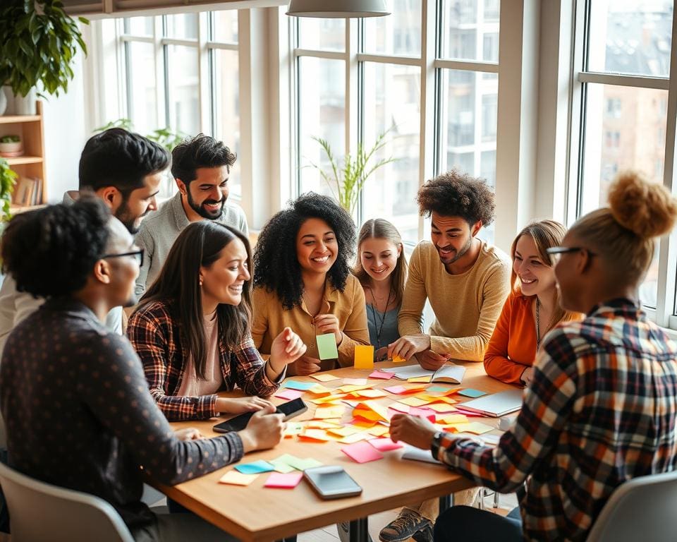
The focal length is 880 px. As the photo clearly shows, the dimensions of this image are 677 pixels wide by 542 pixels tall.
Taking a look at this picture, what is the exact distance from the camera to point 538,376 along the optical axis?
1912 mm

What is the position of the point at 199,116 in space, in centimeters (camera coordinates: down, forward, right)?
(-116, 657, -104)

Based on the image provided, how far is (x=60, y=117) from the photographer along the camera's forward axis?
703cm

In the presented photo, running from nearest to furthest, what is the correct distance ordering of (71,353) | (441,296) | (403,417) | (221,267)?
1. (71,353)
2. (403,417)
3. (221,267)
4. (441,296)

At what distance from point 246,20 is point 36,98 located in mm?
2120

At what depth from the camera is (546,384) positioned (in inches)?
74.7

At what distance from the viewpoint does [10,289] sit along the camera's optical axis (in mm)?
2584

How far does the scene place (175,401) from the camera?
254 centimetres

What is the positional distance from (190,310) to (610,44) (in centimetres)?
222

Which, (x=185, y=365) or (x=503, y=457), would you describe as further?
(x=185, y=365)

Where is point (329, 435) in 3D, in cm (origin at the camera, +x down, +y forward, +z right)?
(46, 245, -2)

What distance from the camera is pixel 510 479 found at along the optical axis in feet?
6.49

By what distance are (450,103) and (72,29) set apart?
3.01 metres

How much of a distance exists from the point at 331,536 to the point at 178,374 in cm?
120

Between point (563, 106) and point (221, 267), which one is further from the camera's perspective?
point (563, 106)

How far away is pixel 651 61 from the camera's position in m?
3.58

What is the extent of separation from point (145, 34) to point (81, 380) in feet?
19.4

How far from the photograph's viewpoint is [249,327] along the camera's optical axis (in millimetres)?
2893

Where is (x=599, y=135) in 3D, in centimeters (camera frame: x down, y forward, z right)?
(-60, 389, 116)

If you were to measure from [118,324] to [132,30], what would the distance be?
5325mm

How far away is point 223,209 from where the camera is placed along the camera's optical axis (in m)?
4.02

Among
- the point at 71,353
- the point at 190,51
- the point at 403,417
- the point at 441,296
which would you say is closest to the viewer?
the point at 71,353

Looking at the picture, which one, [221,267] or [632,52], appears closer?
[221,267]
